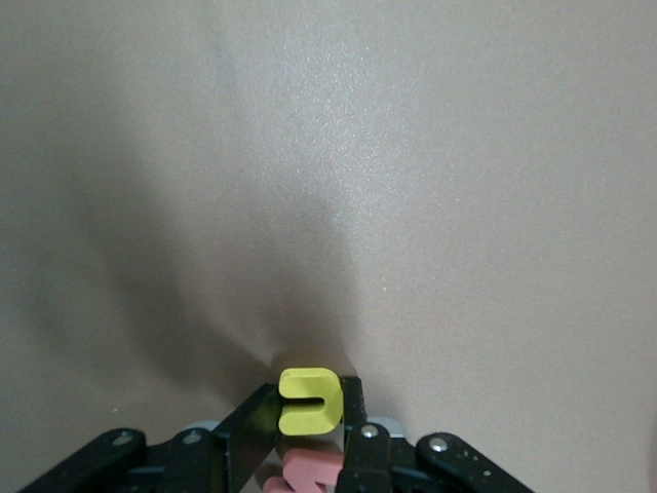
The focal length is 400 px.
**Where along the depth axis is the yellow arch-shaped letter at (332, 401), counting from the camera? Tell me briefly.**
Maybe 14.3 cm.

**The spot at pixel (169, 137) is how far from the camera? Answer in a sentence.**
It's roughly 14.1 cm from the lens.

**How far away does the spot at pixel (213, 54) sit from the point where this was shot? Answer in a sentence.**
That's 14.0 cm.

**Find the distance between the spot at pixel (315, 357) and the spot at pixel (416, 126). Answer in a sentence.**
That's roughly 9.6 cm.

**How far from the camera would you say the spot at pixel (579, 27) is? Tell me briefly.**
15.2 cm from the camera.

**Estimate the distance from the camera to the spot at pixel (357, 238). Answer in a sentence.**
I'd say 15.1 cm.

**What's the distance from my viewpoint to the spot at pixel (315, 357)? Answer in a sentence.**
Its depth is about 15.4 cm.

